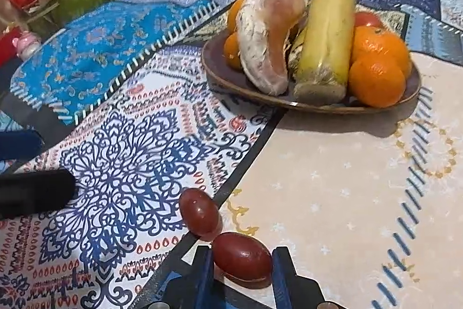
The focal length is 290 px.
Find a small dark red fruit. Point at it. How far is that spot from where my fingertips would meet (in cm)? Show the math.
Where the fingertips would meet: at (241, 265), depth ≈ 12.9 cm
Small dark red fruit: at (238, 255), depth ≈ 11.4 cm
Forward = object depth − fingertip depth = 11.4 − 12.9 = -1.5 cm
Right of the fingertips ≈ -0.1 cm
Down from the fingertips ≈ -0.9 cm
Total distance = √(forward² + right² + down²) = √((-1.5)² + (-0.1)² + (-0.9)²) = 1.8 cm
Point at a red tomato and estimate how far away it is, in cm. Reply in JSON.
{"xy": [363, 18], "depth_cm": 20.9}
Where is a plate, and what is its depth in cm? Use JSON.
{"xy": [220, 74], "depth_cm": 20.8}
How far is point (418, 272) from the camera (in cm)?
12.3
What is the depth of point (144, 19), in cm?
32.5
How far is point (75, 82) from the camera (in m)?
0.263
